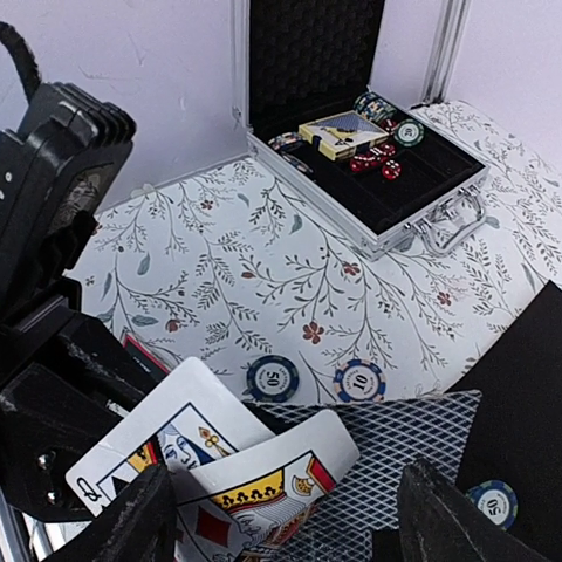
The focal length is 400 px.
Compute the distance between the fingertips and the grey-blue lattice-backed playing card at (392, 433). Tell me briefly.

Close to 31 millimetres.

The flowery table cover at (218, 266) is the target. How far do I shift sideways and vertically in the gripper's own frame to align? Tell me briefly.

Move 58 millimetres to the left and 56 millimetres down.

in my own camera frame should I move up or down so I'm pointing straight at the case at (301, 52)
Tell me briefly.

Go up to aim at the case at (301, 52).

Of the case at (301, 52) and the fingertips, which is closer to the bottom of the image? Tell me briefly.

The fingertips are nearer the bottom of the image than the case at (301, 52).

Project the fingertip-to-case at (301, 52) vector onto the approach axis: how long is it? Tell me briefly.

Roughly 406 millimetres.

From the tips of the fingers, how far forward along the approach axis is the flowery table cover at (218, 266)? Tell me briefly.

269 millimetres ahead.

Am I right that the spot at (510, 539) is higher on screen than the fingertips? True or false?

False.

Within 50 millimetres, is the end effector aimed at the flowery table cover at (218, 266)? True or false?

false

